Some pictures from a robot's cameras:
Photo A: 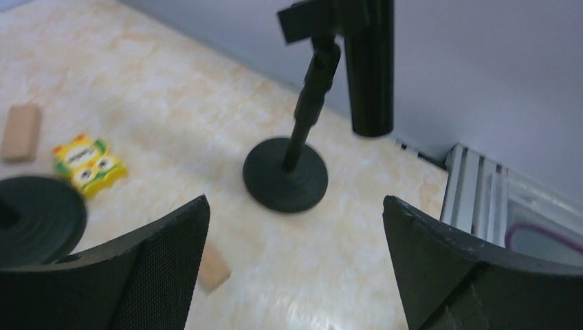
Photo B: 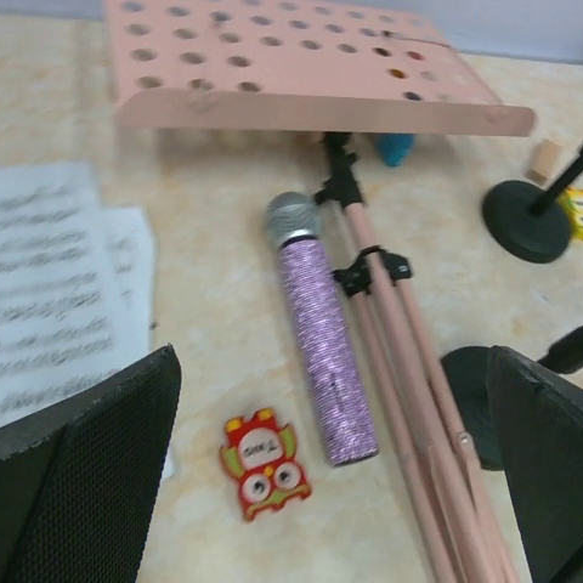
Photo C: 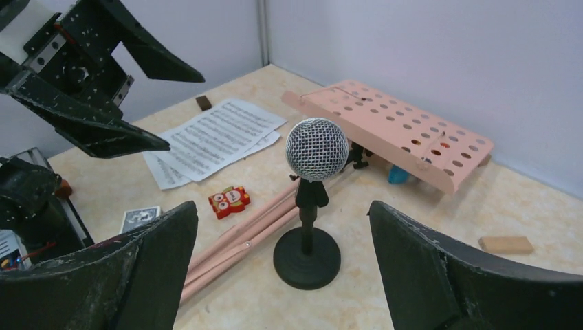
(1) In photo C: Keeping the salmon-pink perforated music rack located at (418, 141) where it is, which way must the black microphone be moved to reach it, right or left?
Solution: Right
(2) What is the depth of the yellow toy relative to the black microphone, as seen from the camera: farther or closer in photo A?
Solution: Farther
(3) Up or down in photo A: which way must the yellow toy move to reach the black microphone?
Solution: Up
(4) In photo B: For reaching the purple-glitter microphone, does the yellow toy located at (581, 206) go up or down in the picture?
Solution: Down
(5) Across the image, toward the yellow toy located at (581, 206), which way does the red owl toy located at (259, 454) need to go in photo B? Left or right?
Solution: Right
